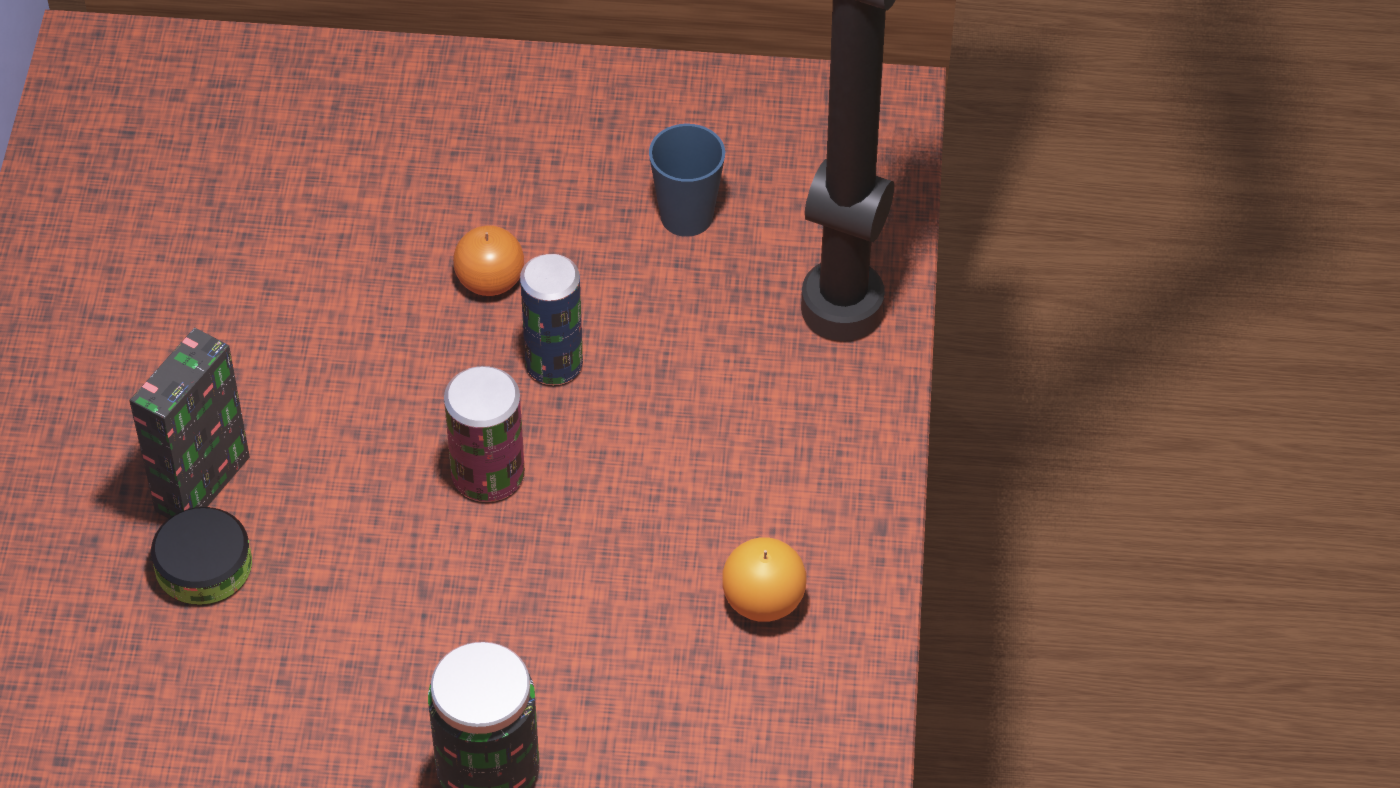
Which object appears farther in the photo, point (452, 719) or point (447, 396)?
point (447, 396)

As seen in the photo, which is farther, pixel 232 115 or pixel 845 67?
pixel 232 115

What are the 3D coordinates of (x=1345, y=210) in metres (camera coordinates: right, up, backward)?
(0.825, 0.235, -4.066)

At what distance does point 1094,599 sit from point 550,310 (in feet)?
3.651

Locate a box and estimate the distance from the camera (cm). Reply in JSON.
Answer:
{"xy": [190, 425], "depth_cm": 273.6}

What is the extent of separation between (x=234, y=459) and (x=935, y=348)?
1303mm

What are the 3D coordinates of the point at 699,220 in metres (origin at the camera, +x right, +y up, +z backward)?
(0.000, 0.164, -3.006)

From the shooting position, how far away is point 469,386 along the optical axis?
276.6 centimetres

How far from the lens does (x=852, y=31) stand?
2.623 metres

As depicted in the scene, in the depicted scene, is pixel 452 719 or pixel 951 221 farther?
pixel 951 221

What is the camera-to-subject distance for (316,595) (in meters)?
2.782

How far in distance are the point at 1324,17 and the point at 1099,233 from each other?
50.1cm

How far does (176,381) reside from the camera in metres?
2.709

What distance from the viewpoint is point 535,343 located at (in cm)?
287.1

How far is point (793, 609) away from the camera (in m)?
2.749

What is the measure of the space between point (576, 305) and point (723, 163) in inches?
8.94

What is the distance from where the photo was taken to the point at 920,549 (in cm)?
281.5

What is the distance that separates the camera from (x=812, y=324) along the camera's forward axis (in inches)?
116.08
